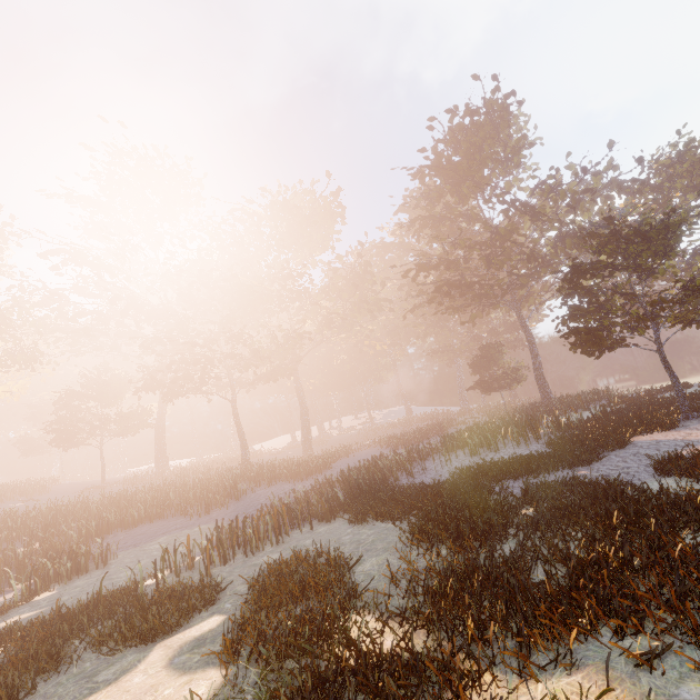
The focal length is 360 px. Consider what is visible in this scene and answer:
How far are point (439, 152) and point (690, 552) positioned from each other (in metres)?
35.2

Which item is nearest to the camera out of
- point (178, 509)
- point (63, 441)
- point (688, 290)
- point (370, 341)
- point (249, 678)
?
point (249, 678)

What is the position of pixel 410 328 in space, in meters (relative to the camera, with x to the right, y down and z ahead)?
(9.70, -3.52, 57.01)

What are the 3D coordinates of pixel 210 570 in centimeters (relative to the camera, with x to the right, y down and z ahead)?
(-422, 667, 1080)

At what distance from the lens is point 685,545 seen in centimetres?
516

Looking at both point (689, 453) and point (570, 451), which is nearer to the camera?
point (689, 453)

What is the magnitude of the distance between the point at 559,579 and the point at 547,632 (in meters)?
2.01

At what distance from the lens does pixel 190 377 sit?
33532 millimetres

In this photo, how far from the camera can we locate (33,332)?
36289 millimetres

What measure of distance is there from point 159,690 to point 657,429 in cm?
1650

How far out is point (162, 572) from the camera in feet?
35.3

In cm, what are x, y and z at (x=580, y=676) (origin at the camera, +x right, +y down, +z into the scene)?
(243, 343, 378)

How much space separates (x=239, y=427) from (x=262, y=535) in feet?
89.1

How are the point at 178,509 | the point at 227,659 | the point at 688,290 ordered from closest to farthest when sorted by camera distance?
the point at 227,659, the point at 688,290, the point at 178,509

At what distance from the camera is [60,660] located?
6.66m

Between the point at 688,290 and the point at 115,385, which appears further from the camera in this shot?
the point at 115,385

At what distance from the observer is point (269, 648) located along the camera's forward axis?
530cm

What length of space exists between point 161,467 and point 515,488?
144ft

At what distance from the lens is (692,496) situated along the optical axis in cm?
642

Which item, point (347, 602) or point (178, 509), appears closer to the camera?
point (347, 602)

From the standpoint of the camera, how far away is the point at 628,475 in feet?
31.4

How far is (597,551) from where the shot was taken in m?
5.48

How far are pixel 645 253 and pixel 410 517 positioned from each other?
42.8ft
